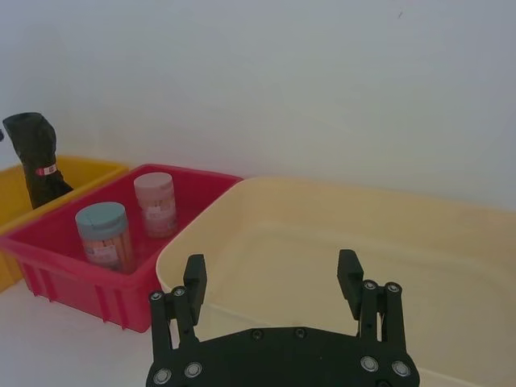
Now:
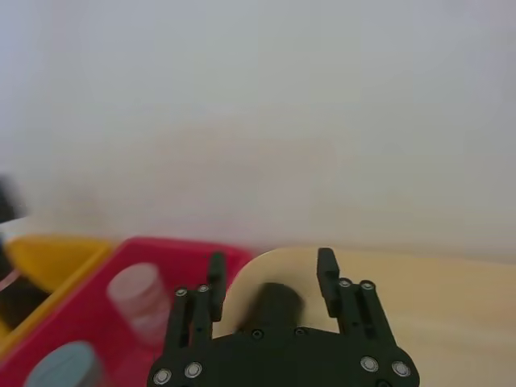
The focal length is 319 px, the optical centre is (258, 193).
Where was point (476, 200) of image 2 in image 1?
[408, 150]
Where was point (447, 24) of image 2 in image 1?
[397, 23]
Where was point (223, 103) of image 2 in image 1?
[244, 58]
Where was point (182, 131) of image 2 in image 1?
[209, 76]
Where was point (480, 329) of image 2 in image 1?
[402, 246]
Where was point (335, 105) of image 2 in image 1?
[322, 68]
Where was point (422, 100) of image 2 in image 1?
[378, 72]
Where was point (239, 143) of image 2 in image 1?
[250, 90]
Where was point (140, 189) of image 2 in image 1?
[165, 120]
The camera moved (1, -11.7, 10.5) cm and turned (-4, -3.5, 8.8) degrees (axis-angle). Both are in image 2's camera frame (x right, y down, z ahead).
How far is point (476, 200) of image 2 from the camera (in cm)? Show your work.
Same point in image 1: (408, 150)
Lens distortion: small
Without the rotation = (408, 150) rotated by (4, 3.5, -8.8) degrees = (424, 100)
Disparity in y = 100 - 200 = -100 px
Pixels from centre = 100 - 193 = -93 px
Depth = (focal length * move down - pixels from centre * move ahead) / disparity = (319 * (-11.7) - (-93) * 10.5) / (-100) = (-3732.3 - (-976.5)) / (-100) = -2755.8 / (-100) = 27.6 cm
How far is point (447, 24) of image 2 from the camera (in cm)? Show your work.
Same point in image 1: (397, 23)
Lens distortion: small
Without the rotation = (397, 23) rotated by (4, 3.5, -8.8) degrees = (396, -35)
Disparity in y = -35 - 24 = -59 px
Pixels from centre = -35 - 193 = -228 px
Depth = (focal length * move down - pixels from centre * move ahead) / disparity = (319 * (-11.7) - (-228) * 10.5) / (-59) = (-3732.3 - (-2394)) / (-59) = -1338.3 / (-59) = 22.7 cm
